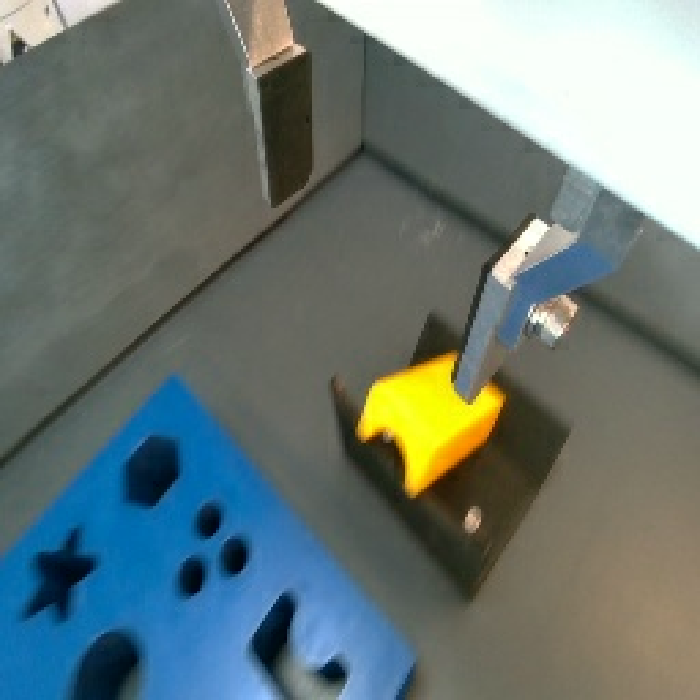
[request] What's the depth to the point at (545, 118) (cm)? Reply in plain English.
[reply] The camera is separated from the point at (545, 118) by 7.0 cm.
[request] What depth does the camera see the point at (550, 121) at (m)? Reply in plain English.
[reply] The range from the camera to the point at (550, 121) is 0.069 m.
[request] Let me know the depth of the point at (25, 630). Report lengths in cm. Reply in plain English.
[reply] The point at (25, 630) is at a depth of 25.2 cm.
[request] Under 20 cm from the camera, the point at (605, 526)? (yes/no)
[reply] No
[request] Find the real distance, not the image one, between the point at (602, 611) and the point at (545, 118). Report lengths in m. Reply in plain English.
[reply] The 3D distance between the point at (602, 611) and the point at (545, 118) comes to 0.275 m.
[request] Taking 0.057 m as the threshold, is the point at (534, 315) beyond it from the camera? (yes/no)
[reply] Yes
